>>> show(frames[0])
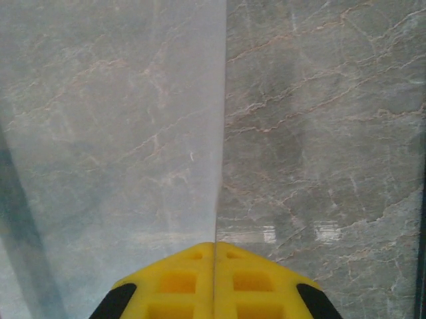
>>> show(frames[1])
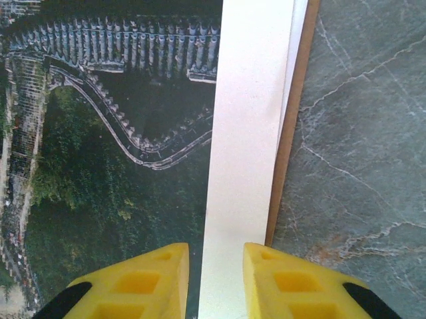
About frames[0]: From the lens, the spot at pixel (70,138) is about 19.4 cm away.
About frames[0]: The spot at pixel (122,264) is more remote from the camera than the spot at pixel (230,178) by 4.0 cm.
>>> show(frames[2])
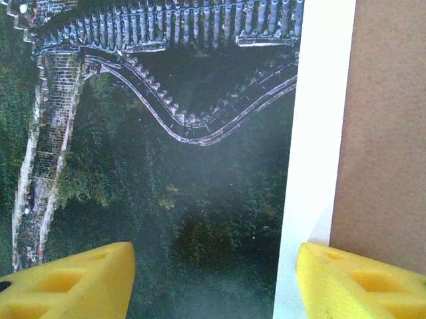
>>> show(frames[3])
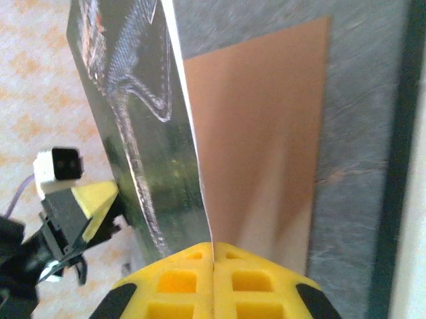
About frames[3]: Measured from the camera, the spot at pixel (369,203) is 23.0 cm away.
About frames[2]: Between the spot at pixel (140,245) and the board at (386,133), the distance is 10.4 cm.
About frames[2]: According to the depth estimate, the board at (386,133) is 8.5 cm from the camera.
